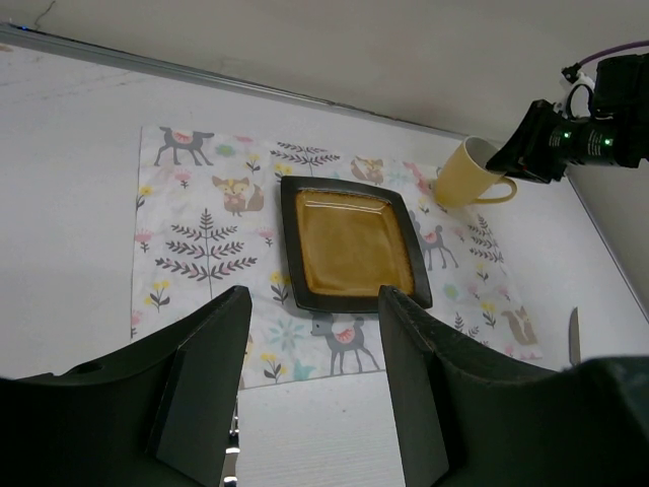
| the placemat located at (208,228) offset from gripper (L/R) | left: 13.6 cm |
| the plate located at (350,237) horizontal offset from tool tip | right: 3.8 cm |
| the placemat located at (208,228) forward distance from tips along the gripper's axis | 23.7 cm |
